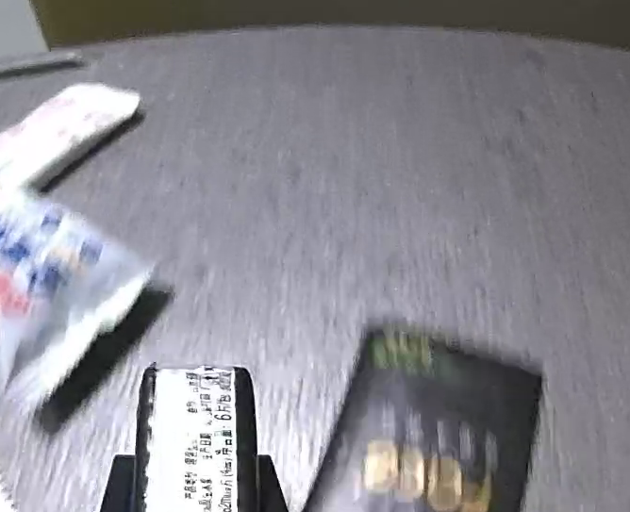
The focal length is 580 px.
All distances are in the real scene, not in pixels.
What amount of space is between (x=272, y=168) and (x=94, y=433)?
119 millimetres

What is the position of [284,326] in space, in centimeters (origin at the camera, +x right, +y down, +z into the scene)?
(-0.9, 2.1, 17.7)

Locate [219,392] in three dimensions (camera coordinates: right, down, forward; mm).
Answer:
(-18, 26, 110)

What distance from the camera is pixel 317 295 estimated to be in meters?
0.18

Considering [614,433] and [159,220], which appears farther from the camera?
[159,220]

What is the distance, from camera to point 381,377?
0.450 feet

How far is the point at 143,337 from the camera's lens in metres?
0.17

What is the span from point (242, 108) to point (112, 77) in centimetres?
8.0

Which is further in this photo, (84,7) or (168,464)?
(84,7)

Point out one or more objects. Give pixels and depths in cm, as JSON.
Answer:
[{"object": "flat black pack", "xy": [432, 473], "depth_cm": 12.2}]

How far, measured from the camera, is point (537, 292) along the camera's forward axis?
0.601 ft

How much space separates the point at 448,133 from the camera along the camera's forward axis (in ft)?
0.78

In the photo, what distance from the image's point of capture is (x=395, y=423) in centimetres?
13.0

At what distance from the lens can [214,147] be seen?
234 millimetres

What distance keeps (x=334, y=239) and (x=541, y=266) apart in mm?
72

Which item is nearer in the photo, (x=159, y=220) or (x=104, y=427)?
(x=104, y=427)

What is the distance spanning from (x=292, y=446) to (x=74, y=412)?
6.5 cm

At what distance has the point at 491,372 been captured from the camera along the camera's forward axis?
13.7 cm
